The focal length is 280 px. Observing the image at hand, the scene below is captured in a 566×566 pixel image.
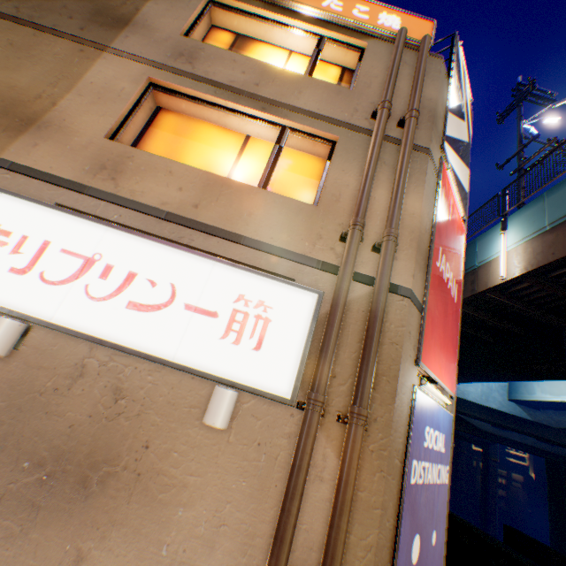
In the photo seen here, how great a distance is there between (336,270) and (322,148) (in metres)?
2.79

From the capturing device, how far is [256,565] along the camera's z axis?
119 inches

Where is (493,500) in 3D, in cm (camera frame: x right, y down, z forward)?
(3493, 3625, 4706)

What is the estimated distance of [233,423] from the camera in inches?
136

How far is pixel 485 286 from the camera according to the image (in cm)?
1023

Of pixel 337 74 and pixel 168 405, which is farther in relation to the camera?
pixel 337 74

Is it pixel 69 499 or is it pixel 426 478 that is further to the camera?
pixel 426 478

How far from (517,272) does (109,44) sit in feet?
39.8

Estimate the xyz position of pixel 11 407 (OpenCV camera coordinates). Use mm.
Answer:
(-3140, 1435, 3268)

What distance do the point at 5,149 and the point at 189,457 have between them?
5.38 m

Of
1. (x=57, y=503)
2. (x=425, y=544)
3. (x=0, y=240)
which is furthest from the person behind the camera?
(x=425, y=544)

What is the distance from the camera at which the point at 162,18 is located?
592cm

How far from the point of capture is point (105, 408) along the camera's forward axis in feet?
11.0

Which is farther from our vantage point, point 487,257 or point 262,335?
point 487,257

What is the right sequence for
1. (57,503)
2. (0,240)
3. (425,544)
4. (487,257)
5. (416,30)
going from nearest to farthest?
(57,503) < (0,240) < (425,544) < (416,30) < (487,257)

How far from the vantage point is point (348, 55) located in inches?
262

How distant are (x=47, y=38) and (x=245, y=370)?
23.7 feet

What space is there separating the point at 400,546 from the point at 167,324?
4.06 metres

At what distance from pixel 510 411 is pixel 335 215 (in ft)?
68.7

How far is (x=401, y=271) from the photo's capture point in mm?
4438

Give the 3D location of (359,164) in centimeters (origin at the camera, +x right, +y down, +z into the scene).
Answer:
(138, -213, 511)

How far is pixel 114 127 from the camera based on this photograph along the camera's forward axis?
4.87m

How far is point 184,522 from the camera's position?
10.1 feet
